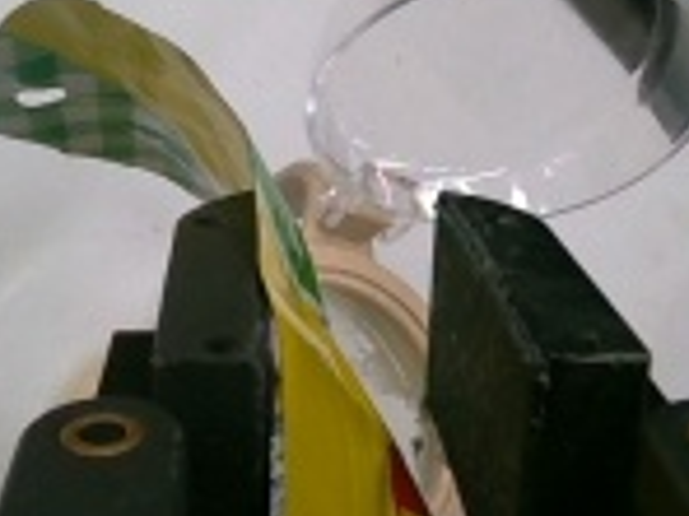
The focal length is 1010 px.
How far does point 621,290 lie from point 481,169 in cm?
21.4

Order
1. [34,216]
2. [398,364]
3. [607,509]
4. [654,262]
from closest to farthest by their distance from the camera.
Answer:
1. [607,509]
2. [398,364]
3. [34,216]
4. [654,262]

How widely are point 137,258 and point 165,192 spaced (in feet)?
0.082

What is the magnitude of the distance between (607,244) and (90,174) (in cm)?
22.5

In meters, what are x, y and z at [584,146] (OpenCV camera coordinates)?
(0.053, -0.025, 0.230)

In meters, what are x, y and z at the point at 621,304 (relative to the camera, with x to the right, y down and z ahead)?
(0.112, 0.019, 0.426)

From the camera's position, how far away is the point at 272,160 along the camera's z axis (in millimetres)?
350

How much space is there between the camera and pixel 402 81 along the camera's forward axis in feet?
0.720

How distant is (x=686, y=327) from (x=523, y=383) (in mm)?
387

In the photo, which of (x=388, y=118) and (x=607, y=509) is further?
(x=388, y=118)

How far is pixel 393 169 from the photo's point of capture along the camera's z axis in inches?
9.01

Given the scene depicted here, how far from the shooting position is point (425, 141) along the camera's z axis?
0.229m

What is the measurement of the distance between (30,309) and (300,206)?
0.092 meters

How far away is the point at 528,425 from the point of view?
0.080 meters

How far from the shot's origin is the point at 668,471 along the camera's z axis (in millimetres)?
72

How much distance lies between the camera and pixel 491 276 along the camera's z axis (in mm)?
93

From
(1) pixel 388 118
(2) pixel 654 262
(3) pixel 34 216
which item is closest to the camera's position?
(1) pixel 388 118

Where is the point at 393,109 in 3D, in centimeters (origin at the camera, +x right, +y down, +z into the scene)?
(1.0, -3.2, 22.1)

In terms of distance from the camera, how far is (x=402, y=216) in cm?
23.1

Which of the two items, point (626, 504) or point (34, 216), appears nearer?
point (626, 504)

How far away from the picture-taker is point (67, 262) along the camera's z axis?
0.296m

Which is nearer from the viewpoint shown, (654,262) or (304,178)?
(304,178)

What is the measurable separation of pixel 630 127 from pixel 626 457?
154 millimetres
